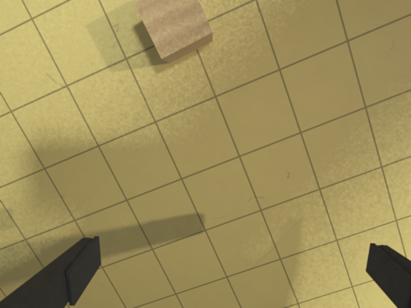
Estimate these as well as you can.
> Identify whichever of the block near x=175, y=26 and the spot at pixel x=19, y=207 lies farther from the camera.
spot at pixel x=19, y=207
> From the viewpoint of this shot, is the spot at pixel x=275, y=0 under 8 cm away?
no
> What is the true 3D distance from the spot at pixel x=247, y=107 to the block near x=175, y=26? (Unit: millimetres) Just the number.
59
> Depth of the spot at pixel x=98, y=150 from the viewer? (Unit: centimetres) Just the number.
16.4
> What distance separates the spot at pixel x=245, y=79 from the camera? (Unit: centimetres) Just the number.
15.1
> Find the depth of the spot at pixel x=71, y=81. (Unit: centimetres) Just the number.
15.4
